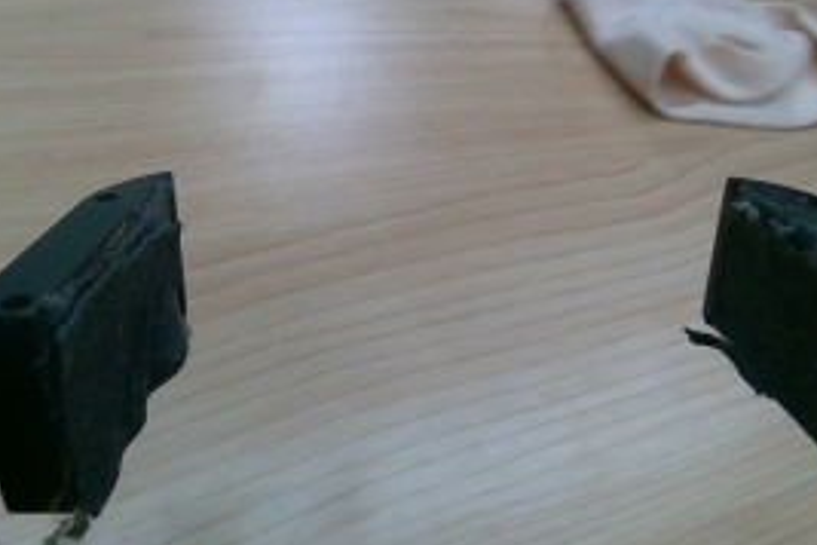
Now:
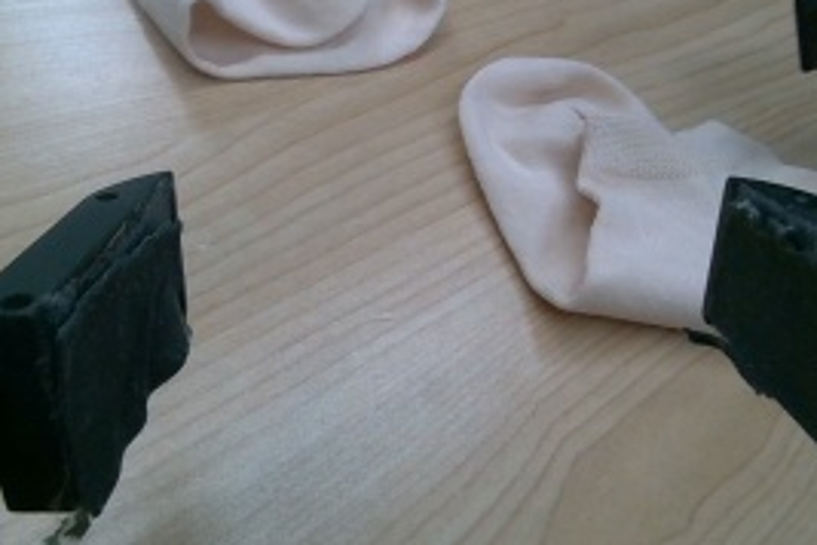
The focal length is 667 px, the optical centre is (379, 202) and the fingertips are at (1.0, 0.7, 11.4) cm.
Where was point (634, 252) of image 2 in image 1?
out of view
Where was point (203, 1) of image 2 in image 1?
[678, 54]
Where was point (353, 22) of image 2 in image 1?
[781, 87]
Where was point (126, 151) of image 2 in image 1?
[608, 163]
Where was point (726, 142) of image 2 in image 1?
out of view
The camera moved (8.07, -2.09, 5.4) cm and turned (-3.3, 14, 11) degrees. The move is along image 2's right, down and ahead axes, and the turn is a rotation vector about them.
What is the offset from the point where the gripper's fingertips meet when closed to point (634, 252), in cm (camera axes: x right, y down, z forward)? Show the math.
In image 1: out of view, so can't triangulate
Estimated depth ~ 15.9 cm
Right of the camera = (x - centre x) * depth / focal length = (634 - 379) * 15.9 / 667 = 6.1 cm
Down from the camera = (y - centre y) * depth / focal length = (252 - 202) * 15.9 / 667 = 1.2 cm
Offset = (right, down, depth) - fingertips = (6.1, 1.2, 15.9) - (1.0, 0.7, 11.4) = (5.1, 0.5, 4.5) cm
If I closed now, would that point be between the fingertips? no
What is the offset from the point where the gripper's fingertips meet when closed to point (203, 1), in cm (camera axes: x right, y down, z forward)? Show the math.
In image 1: (678, 54)
Lens distortion: small
Without the rotation = (678, 54) rotated by (3.3, -14, -11) degrees = (468, -12)
Shift in x = 468 - 203 = 265 px
Pixels from centre = 468 - 379 = 89 px
Depth = (focal length * move right - pixels from centre * move ahead) / shift = (667 * 8.07 - 89 * 5.4) / 265 = (5382.69 - 480.6) / 265 = 4902.09 / 265 = 18.5 cm
Right of the camera = (x - centre x) * depth / focal length = (203 - 379) * 18.5 / 667 = -4.9 cm
Down from the camera = (y - centre y) * depth / focal length = (1 - 202) * 18.5 / 667 = -5.6 cm
Offset = (right, down, depth) - fingertips = (-4.9, -5.6, 18.5) - (1.0, 0.7, 11.4) = (-5.9, -6.3, 7.1) cm
If I closed now, would that point be between the fingertips? no
